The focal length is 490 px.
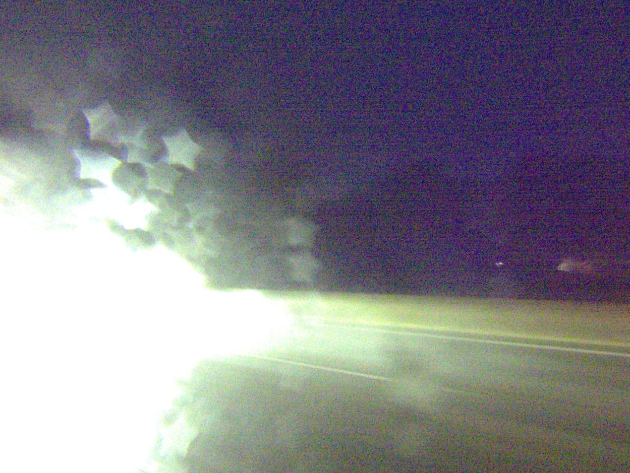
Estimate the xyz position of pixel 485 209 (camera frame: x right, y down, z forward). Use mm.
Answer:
(15672, -2416, 45007)

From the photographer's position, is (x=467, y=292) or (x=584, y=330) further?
(x=467, y=292)

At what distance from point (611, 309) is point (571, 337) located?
2.93 ft

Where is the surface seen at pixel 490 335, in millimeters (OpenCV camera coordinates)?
(3905, 2123, 10741)

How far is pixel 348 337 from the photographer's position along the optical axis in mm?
13445

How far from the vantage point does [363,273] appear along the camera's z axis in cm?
1361

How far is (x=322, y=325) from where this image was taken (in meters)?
13.5

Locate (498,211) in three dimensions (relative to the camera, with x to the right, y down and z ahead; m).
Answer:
(16.78, -2.18, 44.54)

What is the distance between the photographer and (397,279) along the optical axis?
1286 centimetres

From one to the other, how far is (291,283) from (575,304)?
818 cm

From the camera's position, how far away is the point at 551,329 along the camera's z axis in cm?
999

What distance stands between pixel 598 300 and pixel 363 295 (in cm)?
588

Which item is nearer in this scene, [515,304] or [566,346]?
[566,346]

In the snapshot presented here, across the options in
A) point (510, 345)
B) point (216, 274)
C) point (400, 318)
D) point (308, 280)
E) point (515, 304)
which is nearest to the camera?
point (510, 345)

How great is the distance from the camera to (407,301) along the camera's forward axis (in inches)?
494

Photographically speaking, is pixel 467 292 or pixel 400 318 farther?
pixel 400 318

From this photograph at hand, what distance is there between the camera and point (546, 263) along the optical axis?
45.5 m

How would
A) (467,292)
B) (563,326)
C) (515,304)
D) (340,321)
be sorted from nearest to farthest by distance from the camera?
(563,326) → (515,304) → (467,292) → (340,321)

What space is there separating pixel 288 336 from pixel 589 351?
29.0ft

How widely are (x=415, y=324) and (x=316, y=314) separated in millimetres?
3427

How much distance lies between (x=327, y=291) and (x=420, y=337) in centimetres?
465

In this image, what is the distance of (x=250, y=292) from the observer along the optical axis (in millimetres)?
16875

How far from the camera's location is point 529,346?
30.0ft
